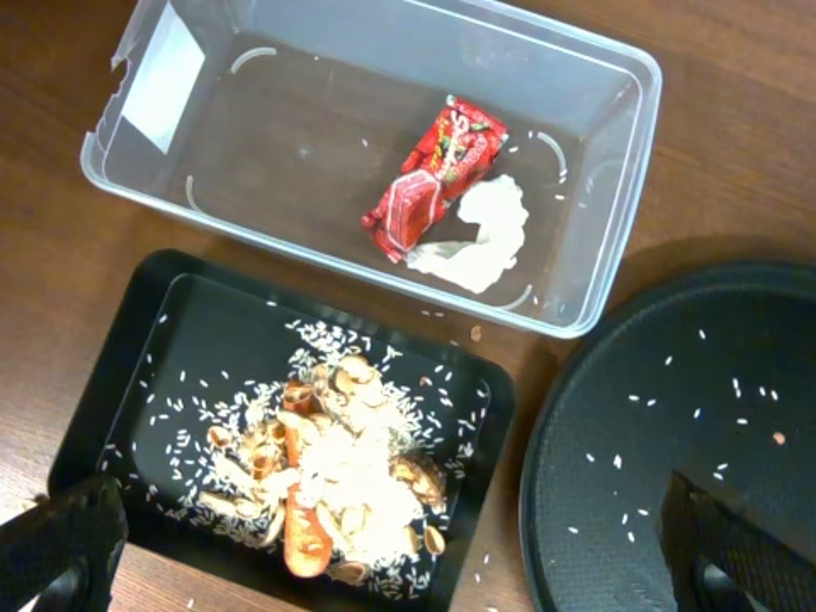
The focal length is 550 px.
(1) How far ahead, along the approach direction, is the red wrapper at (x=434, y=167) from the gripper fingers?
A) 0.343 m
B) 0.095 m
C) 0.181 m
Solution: A
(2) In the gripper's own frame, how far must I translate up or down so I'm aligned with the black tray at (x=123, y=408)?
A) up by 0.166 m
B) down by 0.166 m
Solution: B
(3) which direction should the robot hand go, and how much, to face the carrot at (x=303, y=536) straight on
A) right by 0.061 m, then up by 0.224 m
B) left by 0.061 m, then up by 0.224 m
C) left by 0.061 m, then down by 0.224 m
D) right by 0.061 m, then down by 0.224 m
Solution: C
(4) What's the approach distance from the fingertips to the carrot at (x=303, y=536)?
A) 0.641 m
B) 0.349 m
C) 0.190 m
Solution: C
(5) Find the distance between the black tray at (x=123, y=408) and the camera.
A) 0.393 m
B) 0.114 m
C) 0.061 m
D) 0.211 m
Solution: A
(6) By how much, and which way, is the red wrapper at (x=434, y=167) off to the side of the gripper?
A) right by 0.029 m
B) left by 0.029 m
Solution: A
